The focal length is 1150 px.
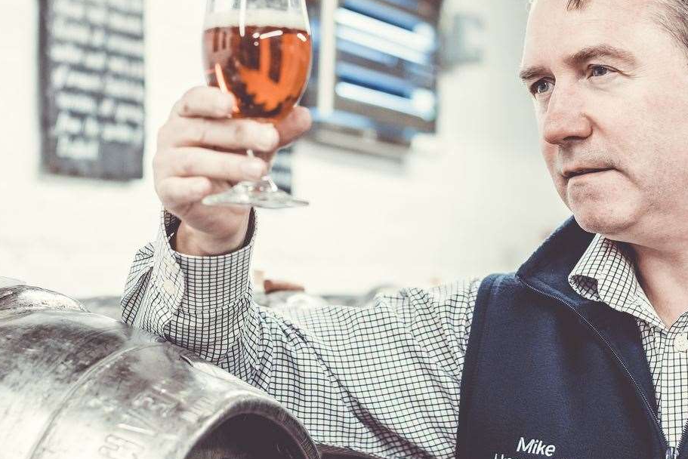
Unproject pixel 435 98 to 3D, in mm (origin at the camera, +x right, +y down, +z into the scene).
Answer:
(385, -553, 4834)

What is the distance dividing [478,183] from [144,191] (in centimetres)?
243

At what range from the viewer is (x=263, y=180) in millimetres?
1275

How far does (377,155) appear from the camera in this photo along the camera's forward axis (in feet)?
14.8

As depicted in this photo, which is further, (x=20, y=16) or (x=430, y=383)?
(x=20, y=16)

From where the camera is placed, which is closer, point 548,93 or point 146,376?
point 146,376

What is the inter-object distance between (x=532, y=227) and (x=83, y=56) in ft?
11.2

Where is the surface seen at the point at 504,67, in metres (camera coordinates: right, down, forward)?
(0.80, -0.81, 5.71)

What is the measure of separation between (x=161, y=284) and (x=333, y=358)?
1.41 ft

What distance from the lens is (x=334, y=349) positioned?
74.9 inches

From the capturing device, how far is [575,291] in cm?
193

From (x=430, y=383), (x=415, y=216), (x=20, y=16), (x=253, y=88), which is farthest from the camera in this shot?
(x=415, y=216)

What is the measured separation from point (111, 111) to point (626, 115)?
1727 millimetres

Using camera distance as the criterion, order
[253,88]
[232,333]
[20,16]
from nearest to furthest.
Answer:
[253,88] < [232,333] < [20,16]

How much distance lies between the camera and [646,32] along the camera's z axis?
6.00 ft

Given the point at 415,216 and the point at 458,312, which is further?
the point at 415,216

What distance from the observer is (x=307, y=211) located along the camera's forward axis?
4.06 meters

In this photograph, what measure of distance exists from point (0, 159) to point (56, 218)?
0.81 ft

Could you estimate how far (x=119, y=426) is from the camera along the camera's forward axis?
4.13ft

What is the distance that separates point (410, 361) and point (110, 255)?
4.78ft

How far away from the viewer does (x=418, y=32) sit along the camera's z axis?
15.5 ft

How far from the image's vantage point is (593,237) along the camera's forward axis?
6.65 ft

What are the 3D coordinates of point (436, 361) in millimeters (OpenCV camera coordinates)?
(157, 224, 1954)
